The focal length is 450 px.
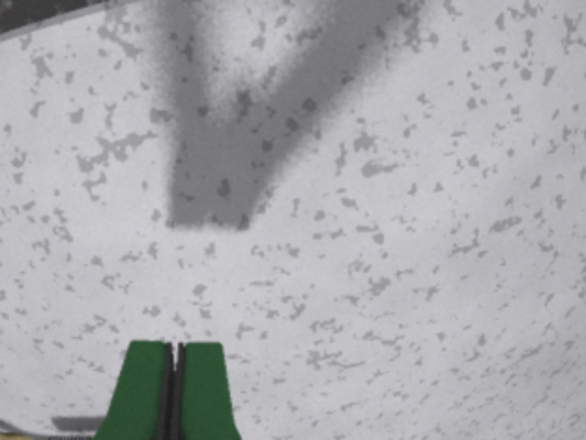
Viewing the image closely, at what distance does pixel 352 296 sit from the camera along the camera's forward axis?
0.14 meters

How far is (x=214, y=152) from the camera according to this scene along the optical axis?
11.2cm

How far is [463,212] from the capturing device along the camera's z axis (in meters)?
0.13

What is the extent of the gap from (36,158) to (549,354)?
0.743 ft

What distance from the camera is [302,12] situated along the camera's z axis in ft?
0.32

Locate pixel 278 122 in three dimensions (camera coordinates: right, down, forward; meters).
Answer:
(-0.004, -0.024, 0.110)

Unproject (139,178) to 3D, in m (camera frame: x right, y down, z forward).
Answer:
(-0.040, -0.010, 0.113)

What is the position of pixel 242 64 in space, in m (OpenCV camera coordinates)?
(-0.012, -0.037, 0.101)

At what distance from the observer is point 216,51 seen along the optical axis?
0.324 feet

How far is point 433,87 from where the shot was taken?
0.11 m

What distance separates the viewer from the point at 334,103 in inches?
4.33

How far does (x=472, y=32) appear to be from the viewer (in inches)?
4.13

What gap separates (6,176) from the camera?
0.351 ft
